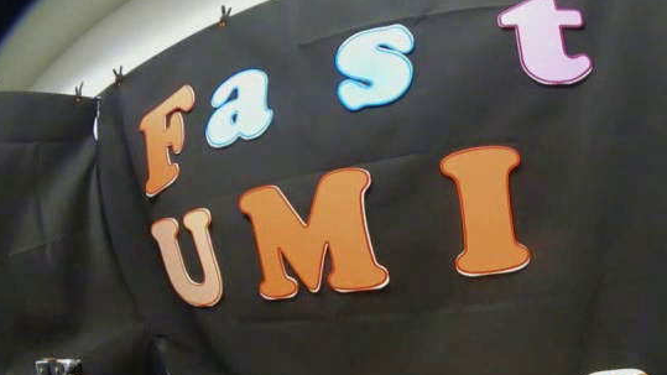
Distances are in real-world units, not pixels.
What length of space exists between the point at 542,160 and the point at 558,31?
367 millimetres

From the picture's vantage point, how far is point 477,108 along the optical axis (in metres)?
0.825

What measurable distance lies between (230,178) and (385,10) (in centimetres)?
62.4

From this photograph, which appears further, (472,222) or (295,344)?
(295,344)

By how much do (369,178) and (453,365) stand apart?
0.535m

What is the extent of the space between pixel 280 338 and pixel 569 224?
811mm

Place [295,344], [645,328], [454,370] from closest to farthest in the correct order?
[645,328], [454,370], [295,344]

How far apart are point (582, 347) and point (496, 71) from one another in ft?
2.474

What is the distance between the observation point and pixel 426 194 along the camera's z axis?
2.815 ft

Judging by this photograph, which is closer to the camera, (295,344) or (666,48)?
(666,48)

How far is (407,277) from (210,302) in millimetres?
629

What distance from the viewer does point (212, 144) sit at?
112.7cm

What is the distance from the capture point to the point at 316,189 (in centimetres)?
96.6

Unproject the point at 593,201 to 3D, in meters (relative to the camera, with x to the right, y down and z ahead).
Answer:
(0.534, 0.015, 0.698)

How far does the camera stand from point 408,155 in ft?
2.875

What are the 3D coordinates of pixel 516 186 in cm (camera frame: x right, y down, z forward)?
(38.4, -1.0, 77.7)

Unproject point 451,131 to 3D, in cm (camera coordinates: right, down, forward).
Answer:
(24.8, -14.2, 84.0)

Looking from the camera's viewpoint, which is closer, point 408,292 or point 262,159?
point 408,292

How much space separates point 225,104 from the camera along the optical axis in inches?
44.12

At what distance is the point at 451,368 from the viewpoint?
812mm

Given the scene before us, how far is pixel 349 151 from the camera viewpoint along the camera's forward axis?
940 mm

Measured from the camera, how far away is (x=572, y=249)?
71.3cm

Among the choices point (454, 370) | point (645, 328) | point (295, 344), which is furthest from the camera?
point (295, 344)
